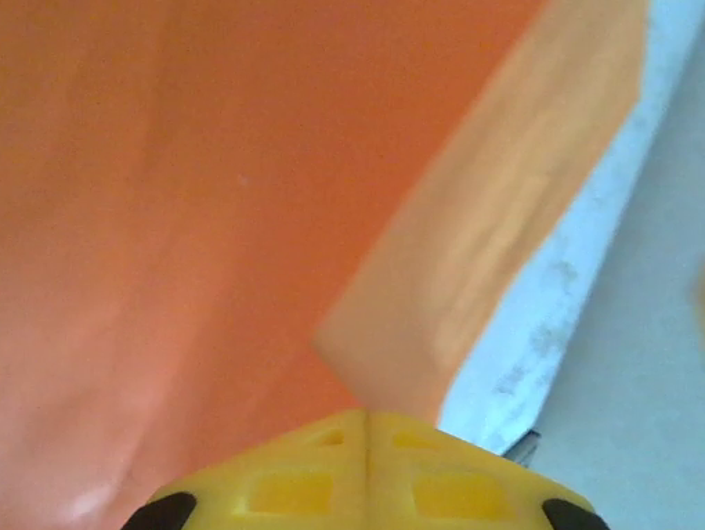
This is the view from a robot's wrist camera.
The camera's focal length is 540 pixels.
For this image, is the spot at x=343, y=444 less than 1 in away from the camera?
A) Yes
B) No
B) No
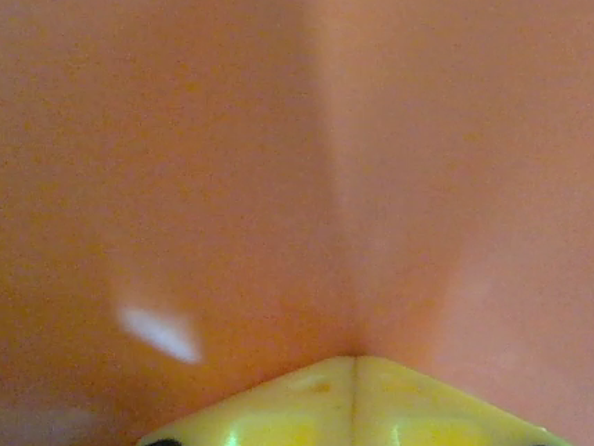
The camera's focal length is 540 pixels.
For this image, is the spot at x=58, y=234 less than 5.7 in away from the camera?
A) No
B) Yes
B) Yes
